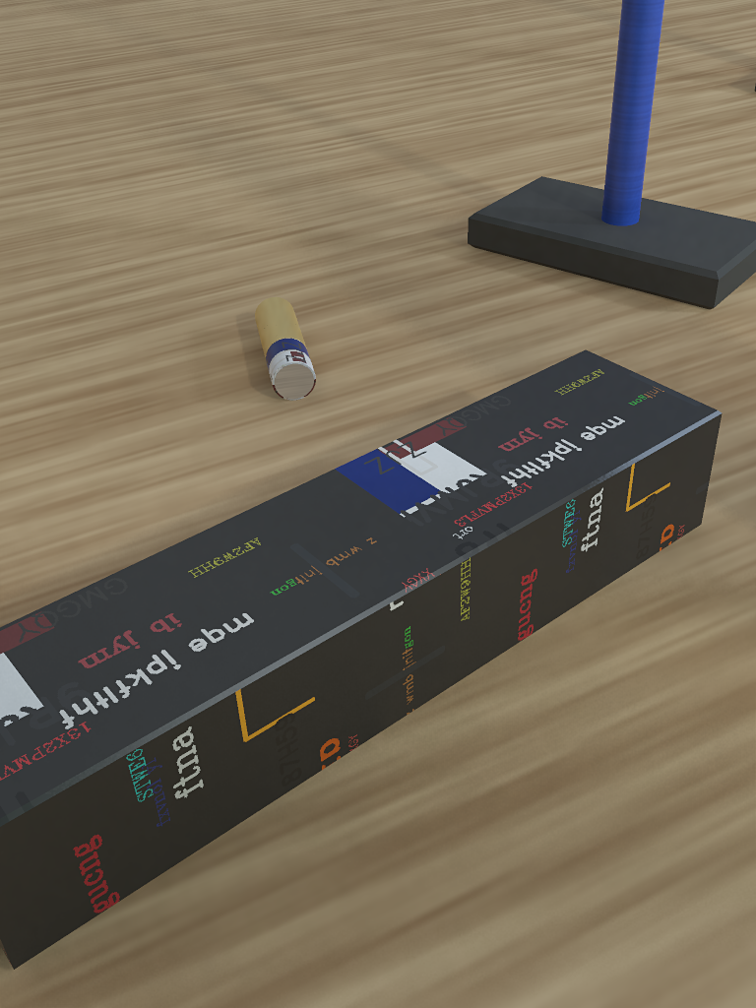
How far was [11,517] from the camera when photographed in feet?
0.965

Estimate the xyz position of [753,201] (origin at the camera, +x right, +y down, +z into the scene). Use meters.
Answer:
(0.169, -0.136, 0.469)

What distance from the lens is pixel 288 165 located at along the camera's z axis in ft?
1.739

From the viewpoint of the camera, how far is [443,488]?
23.6 centimetres

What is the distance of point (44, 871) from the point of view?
0.583ft

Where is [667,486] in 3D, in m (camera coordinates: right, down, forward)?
(0.072, -0.004, 0.258)

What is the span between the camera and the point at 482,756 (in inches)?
8.64

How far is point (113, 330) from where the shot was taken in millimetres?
387

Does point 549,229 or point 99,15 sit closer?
point 549,229

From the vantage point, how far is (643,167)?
0.401 metres

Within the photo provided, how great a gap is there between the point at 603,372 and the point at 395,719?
110 mm

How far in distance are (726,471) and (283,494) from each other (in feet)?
0.452

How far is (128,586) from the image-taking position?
0.695 ft

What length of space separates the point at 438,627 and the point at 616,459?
60 millimetres

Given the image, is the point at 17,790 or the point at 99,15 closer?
the point at 17,790

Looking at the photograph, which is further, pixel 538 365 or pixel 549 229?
pixel 549 229

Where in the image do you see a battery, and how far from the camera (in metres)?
[284,349], 0.339 metres

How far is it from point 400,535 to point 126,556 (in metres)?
0.091
